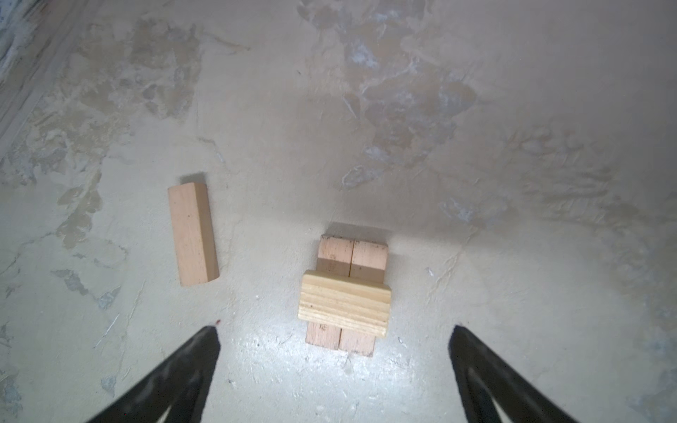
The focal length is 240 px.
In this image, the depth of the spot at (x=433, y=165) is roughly 179 mm.
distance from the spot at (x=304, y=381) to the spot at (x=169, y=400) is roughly 144 mm
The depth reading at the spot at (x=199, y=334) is 87 mm.
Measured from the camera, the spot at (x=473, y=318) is 173 mm away.
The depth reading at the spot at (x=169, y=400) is 69 mm.
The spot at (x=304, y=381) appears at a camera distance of 189 mm.
